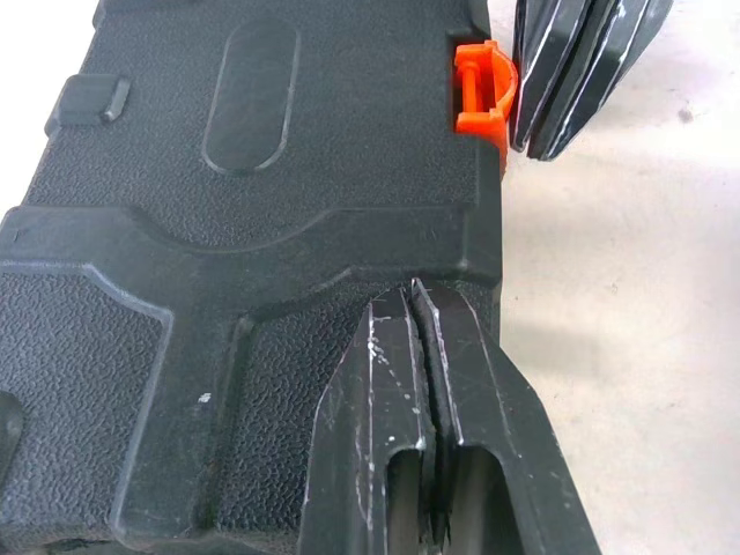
Let me know the depth of point <563, 345>. No need to be exact. Tell me briefly.
=> Looks like 15 cm.
Let me know the depth of point <72, 232>. No need to be exact. Tell me briefly.
=> Looks like 11 cm.
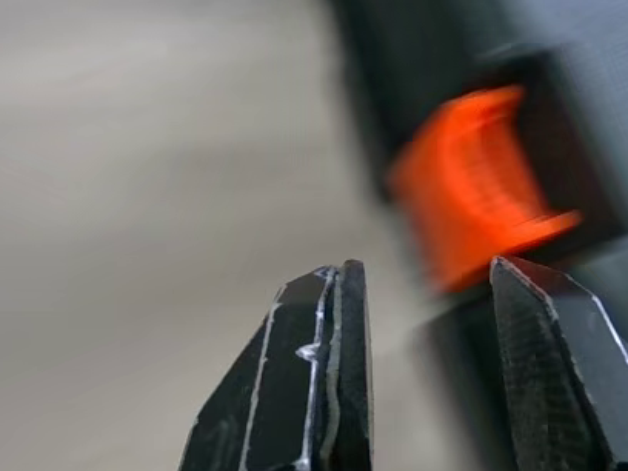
Let me know the depth of point <547, 342>. No need to be exact. Tell me briefly.
=> Looks like 7 cm.
Let me know the depth of point <577, 317>. No need to be exact. Tell me briefly.
=> Looks like 7 cm.
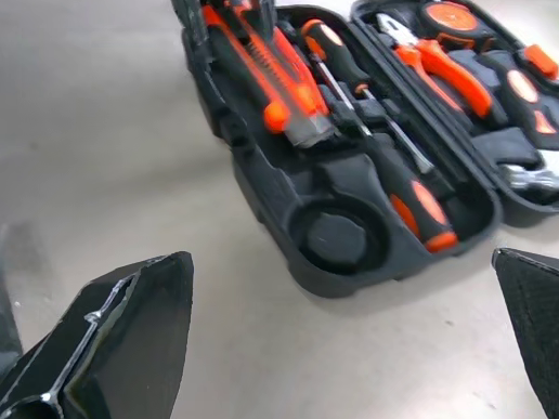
Let me know the depth of point <511, 42>. No need to be exact. Tell me briefly.
=> Looks like 36 cm.
Let me know the depth of point <144, 316>. No need to be exact. Tell me briefly.
=> Looks like 7 cm.
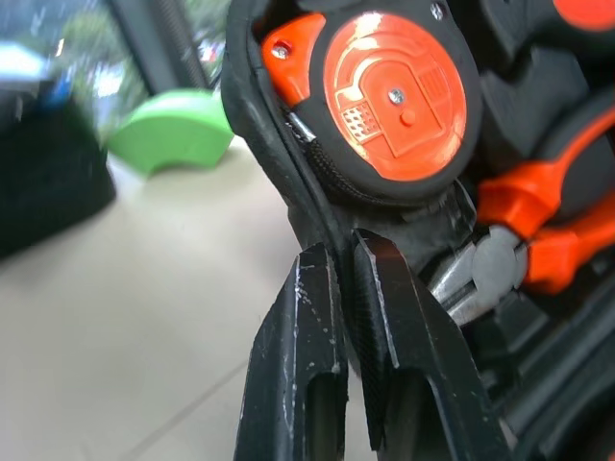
Let me know the depth of point <386, 175>. No need to be exact. Tell me briefly.
=> Looks like 10 cm.
Let me know the depth of point <411, 313>. No need to be exact. Tell me briefly.
=> Looks like 6 cm.
